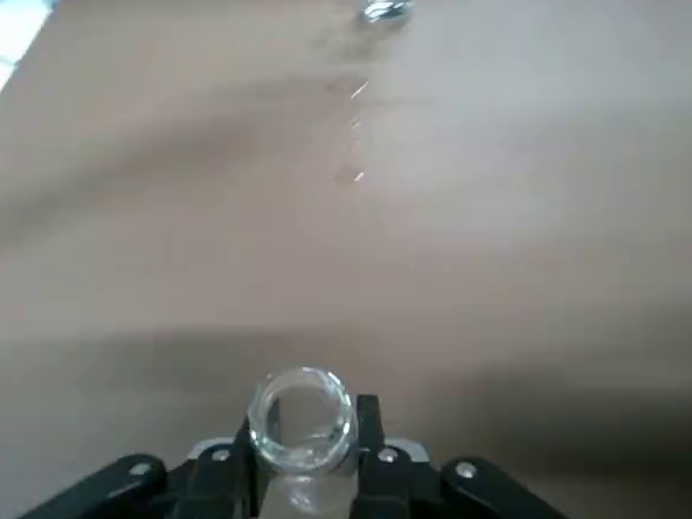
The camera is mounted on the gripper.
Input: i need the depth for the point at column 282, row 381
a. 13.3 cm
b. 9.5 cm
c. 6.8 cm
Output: a.
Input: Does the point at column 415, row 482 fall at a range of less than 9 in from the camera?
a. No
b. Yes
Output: b.
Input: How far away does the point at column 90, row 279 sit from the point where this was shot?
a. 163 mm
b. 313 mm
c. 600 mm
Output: b.
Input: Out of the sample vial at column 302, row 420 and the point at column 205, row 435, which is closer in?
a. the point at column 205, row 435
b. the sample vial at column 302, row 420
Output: b.
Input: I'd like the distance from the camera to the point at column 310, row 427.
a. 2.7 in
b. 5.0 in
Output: b.
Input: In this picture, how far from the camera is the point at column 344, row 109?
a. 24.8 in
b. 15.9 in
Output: b.
